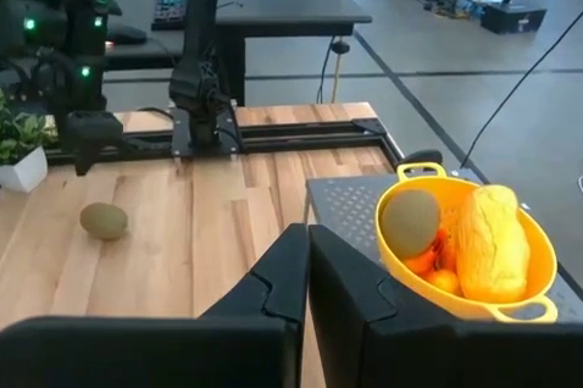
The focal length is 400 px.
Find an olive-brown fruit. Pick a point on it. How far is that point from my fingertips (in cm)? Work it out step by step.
Where the fingertips would meet: at (314, 239), depth ≈ 10.9 cm
Olive-brown fruit: at (101, 217), depth ≈ 59.1 cm
Ahead = object depth - fingertip depth = 59.1 - 10.9 = 48.2 cm
Right of the fingertips ≈ -27.1 cm
Down from the fingertips ≈ 5.1 cm
Straight-line distance = sqrt(ahead^2 + right^2 + down^2) = sqrt(48.2^2 + (-27.1)^2 + 5.1^2) = 55.5 cm
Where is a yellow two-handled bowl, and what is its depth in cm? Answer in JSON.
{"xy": [451, 188], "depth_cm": 40.7}
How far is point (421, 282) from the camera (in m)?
0.308
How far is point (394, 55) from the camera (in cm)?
346.5
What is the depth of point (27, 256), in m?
0.581
